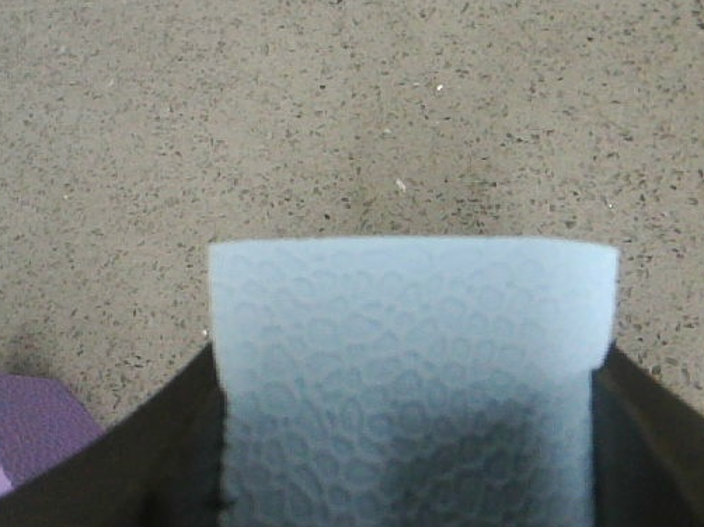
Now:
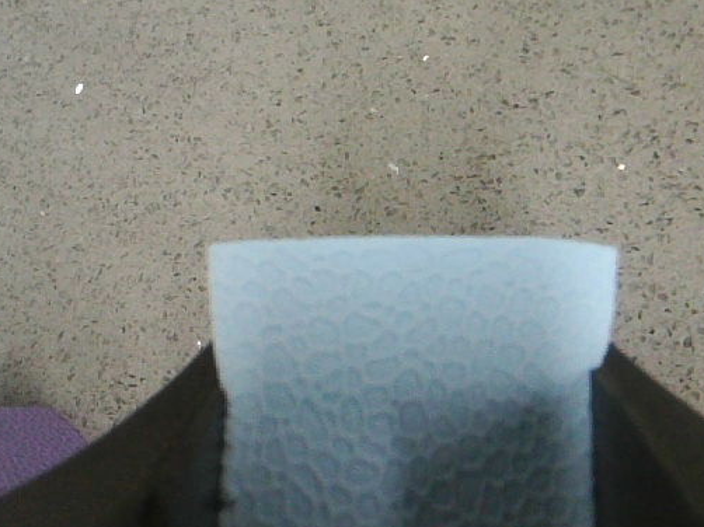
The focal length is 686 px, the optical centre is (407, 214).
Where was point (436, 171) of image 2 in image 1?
[441, 193]
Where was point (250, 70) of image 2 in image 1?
[275, 82]
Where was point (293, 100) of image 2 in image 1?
[313, 114]
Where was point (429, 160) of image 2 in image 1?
[435, 182]
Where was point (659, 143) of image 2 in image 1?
[646, 187]
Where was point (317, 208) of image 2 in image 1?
[327, 216]
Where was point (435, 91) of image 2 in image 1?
[446, 119]
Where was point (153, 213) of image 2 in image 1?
[172, 207]
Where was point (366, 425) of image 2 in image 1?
moved
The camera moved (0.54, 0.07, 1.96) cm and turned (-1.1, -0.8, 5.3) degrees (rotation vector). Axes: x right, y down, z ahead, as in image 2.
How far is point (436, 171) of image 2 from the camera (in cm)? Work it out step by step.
Match in image 1: (441, 193)
Lens distortion: small
With the camera's turn undone = (441, 193) rotated by (1.1, 0.8, -5.3) degrees = (448, 176)
Parallax in x = 448 - 436 = 12 px
Pixels from centre = 448 - 407 = 41 px
Depth = (focal length * move right - pixels from centre * move ahead) / parallax = (686 * 0.54 - 41 * 1.96) / 12 = (370.44 - 80.36) / 12 = 290.08 / 12 = 24.2 cm
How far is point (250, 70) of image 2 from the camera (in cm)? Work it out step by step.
Match in image 1: (275, 82)
Lens distortion: small
With the camera's turn undone = (275, 82) rotated by (1.1, 0.8, -5.3) degrees = (272, 81)
Parallax in x = 272 - 250 = 22 px
Pixels from centre = 272 - 407 = -135 px
Depth = (focal length * move right - pixels from centre * move ahead) / parallax = (686 * 0.54 - (-135) * 1.96) / 22 = (370.44 - (-264.6)) / 22 = 635.04 / 22 = 28.9 cm
